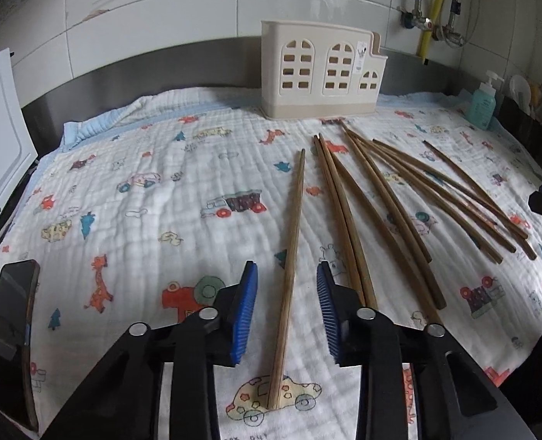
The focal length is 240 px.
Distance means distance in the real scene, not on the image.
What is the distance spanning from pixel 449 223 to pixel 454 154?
0.178 m

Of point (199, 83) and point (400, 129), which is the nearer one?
point (400, 129)

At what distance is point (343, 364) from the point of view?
66 millimetres

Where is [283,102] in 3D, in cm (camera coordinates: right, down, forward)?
(1.5, -16.1, 29.9)

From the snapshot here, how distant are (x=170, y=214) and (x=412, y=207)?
220mm

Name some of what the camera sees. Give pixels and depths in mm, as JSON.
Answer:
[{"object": "single chopstick", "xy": [290, 263], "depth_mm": 161}]

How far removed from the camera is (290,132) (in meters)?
0.289

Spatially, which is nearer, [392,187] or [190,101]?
[392,187]

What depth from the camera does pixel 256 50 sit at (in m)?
0.341

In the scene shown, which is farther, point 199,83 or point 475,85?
point 475,85

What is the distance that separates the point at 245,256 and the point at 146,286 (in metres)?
0.075

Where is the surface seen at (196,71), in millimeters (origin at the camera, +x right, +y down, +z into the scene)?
(-135, -255, 342)

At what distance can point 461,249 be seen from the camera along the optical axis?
16.0 cm

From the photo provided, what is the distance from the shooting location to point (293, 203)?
0.200m

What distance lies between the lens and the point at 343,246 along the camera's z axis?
0.166 meters

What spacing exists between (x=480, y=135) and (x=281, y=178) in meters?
0.493

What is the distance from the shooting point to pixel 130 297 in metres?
0.138

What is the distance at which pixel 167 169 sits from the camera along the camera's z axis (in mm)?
235
